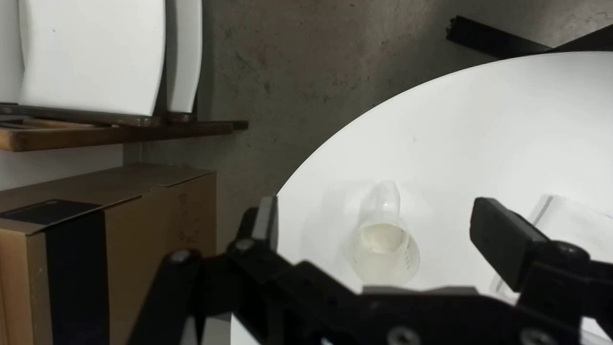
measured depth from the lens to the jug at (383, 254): 19.2 inches
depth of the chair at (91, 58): 30.4 inches
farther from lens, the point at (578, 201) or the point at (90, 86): The point at (90, 86)
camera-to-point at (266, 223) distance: 5.2 inches
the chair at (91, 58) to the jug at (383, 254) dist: 29.2 inches
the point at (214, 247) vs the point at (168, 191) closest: The point at (168, 191)
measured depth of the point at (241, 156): 54.8 inches
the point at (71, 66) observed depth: 31.0 inches
